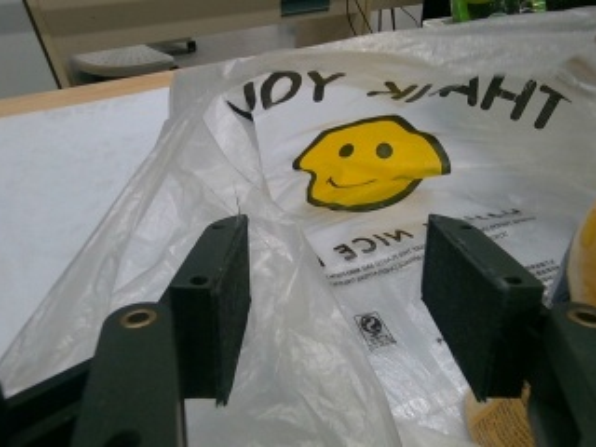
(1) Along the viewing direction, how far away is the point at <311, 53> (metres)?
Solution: 0.22 metres
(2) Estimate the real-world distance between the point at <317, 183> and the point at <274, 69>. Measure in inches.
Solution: 3 inches
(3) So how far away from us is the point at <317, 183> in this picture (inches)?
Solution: 11 inches
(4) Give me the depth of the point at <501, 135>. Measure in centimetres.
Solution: 27 centimetres
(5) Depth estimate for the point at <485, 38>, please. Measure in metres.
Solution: 0.22 metres
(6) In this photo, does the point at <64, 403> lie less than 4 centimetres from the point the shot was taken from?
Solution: No
